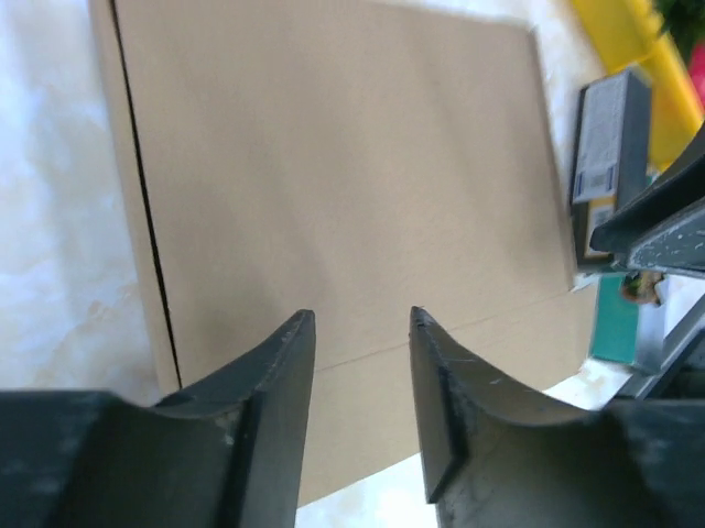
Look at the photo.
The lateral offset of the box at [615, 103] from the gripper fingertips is 22.9 cm right.
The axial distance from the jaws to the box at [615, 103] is 28.1 cm.
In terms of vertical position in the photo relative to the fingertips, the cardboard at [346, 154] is further up.
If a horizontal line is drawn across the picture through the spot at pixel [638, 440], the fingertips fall above it.
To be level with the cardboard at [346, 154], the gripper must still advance 9.7 cm.
